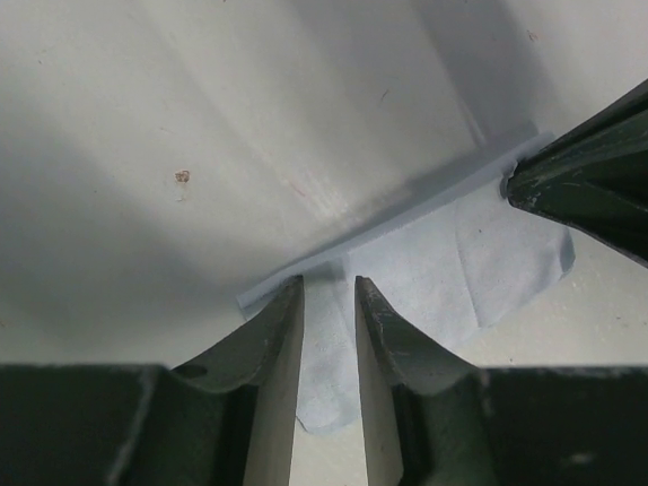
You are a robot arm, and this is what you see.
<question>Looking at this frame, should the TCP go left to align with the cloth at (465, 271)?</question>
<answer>No.</answer>
